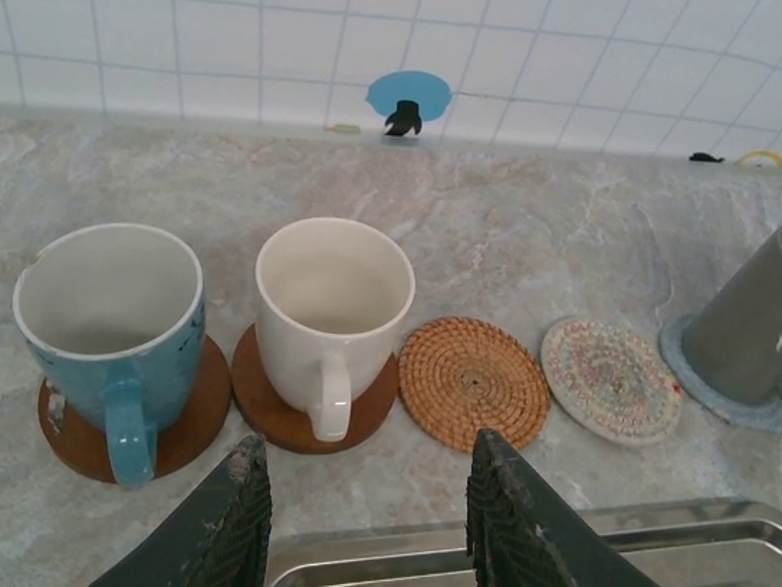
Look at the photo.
Someone faces the lens and wants the blue mug at (109, 299). Starting from the cream mug at (332, 278), which way should they reach, their left or right?
(a) right
(b) left
=> a
If a tool must reach the blue mug at (109, 299) from the side facing the cream mug at (332, 278), is that left or right, from the camera's view?
(a) right
(b) left
=> a
